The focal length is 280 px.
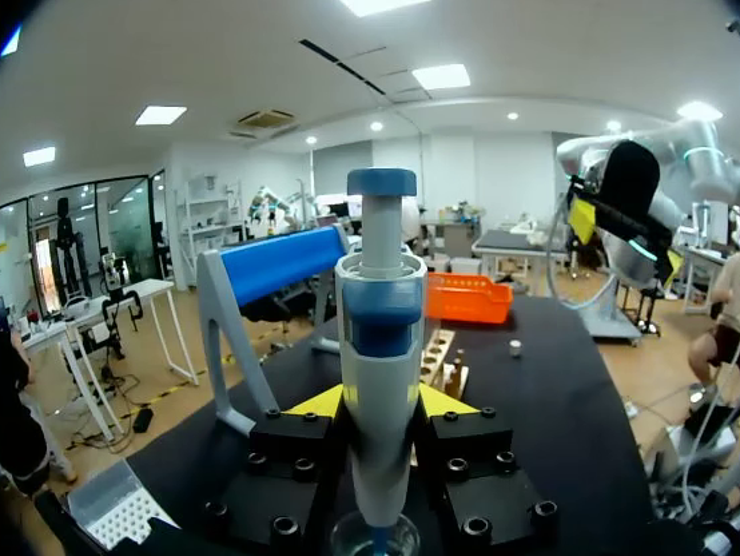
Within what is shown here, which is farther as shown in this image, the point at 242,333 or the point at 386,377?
the point at 242,333

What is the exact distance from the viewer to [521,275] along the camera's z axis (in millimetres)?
3443

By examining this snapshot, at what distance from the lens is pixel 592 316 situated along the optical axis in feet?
6.63

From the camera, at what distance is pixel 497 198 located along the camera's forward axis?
15.987 feet

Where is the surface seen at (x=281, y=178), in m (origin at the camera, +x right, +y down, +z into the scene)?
(-1.975, -2.204, 5.813)

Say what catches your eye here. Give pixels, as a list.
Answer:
- white tip box (118, 508)

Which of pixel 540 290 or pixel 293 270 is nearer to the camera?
pixel 293 270

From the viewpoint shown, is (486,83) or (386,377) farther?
(486,83)

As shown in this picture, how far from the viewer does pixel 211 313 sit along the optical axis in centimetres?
29.5

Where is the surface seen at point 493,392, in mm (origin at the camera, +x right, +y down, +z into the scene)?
(209, 194, 422)

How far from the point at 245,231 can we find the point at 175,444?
5.17m

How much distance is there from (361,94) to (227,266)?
3862mm

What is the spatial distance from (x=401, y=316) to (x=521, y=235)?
273.2 cm

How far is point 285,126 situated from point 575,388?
5112mm

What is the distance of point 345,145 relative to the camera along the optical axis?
5.97 m

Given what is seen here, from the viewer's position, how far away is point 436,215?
5.33 metres

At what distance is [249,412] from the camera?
1.327ft

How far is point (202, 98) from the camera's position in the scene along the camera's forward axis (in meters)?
2.47
